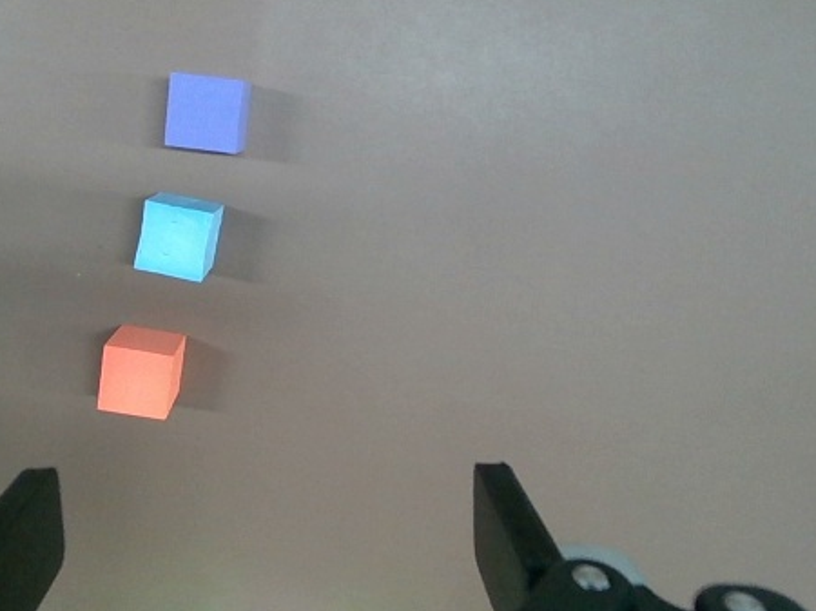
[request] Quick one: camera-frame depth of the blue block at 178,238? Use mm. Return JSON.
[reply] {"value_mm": 589}
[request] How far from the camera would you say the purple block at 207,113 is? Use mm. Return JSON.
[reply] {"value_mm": 574}
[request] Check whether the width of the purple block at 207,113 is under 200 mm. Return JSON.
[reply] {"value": true}
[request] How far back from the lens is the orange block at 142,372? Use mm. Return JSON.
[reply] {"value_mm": 612}
